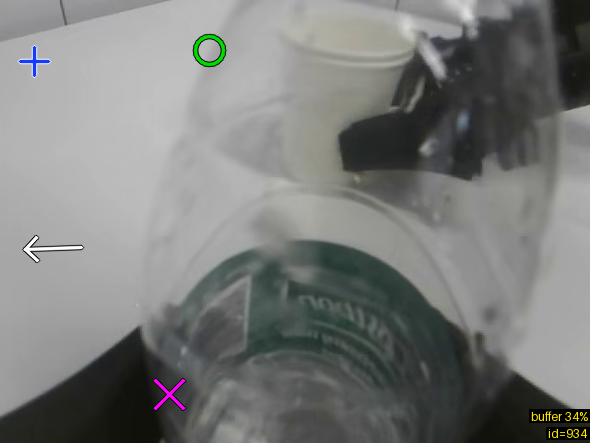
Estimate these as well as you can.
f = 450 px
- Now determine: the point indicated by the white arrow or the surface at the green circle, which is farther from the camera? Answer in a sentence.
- The surface at the green circle lies farther out.
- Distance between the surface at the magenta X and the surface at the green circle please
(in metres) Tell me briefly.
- 0.378 m or so.
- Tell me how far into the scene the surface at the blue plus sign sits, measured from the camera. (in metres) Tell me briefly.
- 0.363 m from the camera.
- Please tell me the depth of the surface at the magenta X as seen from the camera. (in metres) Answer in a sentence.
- The depth is 0.107 m.
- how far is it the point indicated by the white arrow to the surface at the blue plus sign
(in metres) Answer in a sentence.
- I'd say 0.228 m.
